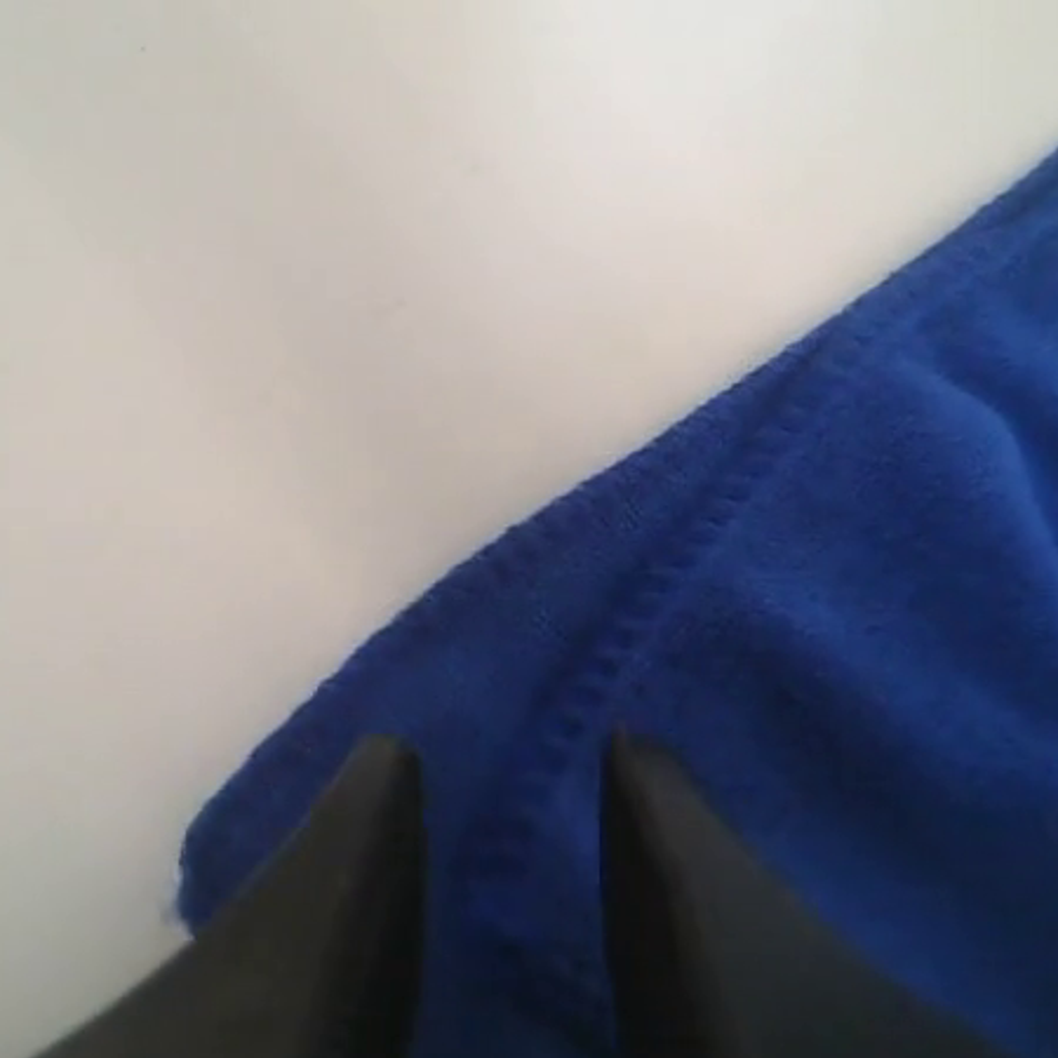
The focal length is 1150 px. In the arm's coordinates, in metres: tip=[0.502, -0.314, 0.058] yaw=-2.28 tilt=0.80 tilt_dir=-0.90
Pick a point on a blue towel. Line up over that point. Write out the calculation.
Blue towel: pixel (918, 588)
Going straight down, the gripper lands at: (478, 848)
Gap right in the image ≈ 0.059 m
Gap up in the image ≈ 0.035 m
Image right, in the arm's axes = (cos(yaw), sin(yaw)) = (cos(-2.28), sin(-2.28)) = (-0.651, -0.759)
Image up, in the arm's axes = (-sin(yaw), cos(yaw)) = (0.759, -0.651)
Move = gap right * image right + gap up * image up = 0.059 * (-0.651, -0.759) + 0.035 * (0.759, -0.651) = (-0.012, -0.068) m
New position = tip + move = (0.502, -0.314) + (-0.012, -0.068) = (0.490, -0.382) m
Distance to move = sqrt((-0.012)^2 + (-0.068)^2) = 0.069 m
Lined up before moving (within 0.02 m)? 0.069 >= 0.02, so no
